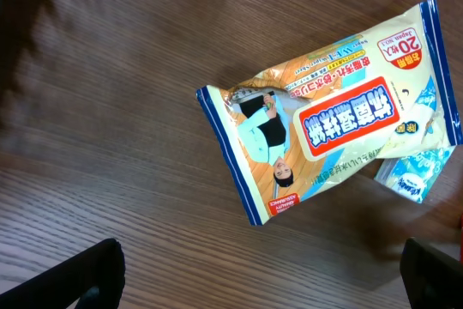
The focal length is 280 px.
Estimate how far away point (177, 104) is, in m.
0.255
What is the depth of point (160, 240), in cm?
28.4
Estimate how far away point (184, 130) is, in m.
0.262
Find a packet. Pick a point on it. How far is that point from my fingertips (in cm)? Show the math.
Where the fingertips would meet: at (260, 253), depth ≈ 9.5 cm
Packet: at (351, 106), depth ≈ 24.4 cm
Ahead = object depth − fingertip depth = 24.4 − 9.5 = 14.9 cm
Right of the fingertips ≈ 7.8 cm
Down from the fingertips ≈ -7.7 cm
Straight-line distance = √(ahead² + right² + down²) = √(14.9² + 7.8² + (-7.7)²) = 18.5 cm
